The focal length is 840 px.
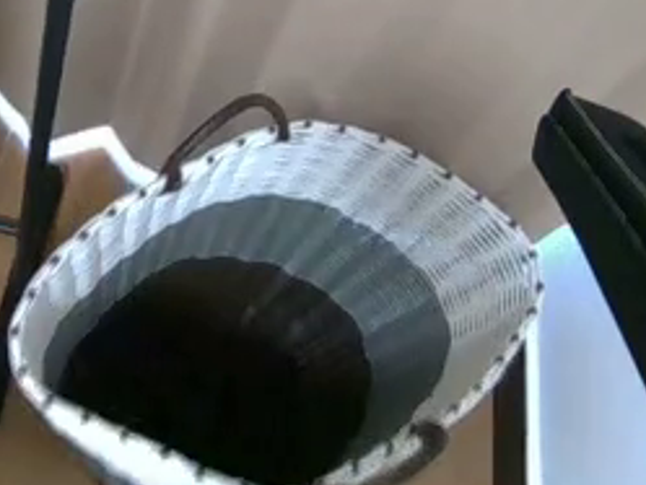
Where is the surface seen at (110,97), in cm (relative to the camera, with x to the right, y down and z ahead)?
(-31.6, -21.5, 120.9)

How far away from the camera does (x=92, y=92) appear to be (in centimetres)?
120.0

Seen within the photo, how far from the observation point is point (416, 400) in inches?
39.21

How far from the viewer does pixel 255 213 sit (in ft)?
3.338

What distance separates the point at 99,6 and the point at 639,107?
26.78 inches

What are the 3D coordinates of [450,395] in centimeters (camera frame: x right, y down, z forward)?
(12.1, 15.0, 89.0)

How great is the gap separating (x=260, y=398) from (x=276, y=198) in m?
0.291

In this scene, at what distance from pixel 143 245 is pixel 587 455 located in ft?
1.857

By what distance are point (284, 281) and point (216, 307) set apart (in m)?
0.097

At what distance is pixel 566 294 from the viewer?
3.800 feet

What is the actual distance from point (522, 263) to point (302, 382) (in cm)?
36.0

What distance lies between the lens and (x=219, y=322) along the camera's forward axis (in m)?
1.132

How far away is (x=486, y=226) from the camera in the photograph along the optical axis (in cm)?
94.8

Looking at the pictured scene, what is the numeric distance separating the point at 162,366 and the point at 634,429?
548mm

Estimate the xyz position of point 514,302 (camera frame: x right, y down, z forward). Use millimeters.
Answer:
(191, 58, 915)

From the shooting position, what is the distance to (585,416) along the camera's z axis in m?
1.074

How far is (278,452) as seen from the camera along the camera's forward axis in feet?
3.629

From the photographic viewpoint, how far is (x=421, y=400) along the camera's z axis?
979 millimetres
